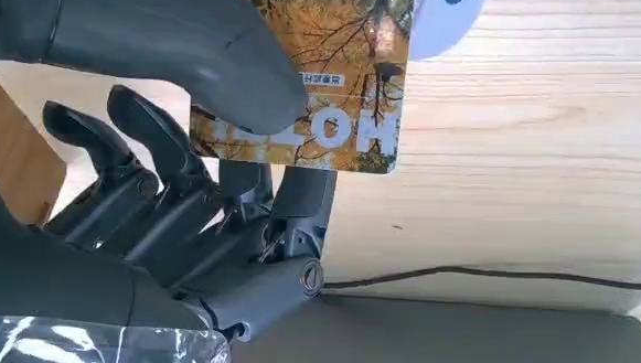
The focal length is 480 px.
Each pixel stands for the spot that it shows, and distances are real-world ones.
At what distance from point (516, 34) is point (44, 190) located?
0.843 ft

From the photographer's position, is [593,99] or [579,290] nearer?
[593,99]

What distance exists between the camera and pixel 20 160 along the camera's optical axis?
0.811 ft

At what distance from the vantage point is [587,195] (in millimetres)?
277

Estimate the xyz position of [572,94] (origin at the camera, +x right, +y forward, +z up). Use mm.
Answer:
(108, 213, 38)

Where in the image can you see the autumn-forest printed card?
[314,47]

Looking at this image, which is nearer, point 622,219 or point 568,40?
point 568,40

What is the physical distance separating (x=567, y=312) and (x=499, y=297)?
2.28 inches

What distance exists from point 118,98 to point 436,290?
313mm

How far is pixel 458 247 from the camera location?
0.337 metres

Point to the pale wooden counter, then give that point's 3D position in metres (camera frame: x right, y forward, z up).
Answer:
(590, 126), at (0.125, 0.229, 0.026)

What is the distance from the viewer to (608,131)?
0.231 metres

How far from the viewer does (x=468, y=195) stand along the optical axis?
28.3 centimetres

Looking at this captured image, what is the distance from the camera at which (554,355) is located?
1.207 feet

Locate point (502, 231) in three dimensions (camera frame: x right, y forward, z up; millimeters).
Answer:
(116, 314, -32)

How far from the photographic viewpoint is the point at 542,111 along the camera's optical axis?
0.222m

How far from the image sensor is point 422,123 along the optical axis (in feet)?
0.765

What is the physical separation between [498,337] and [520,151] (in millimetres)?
194

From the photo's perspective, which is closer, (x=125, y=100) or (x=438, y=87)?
(x=125, y=100)
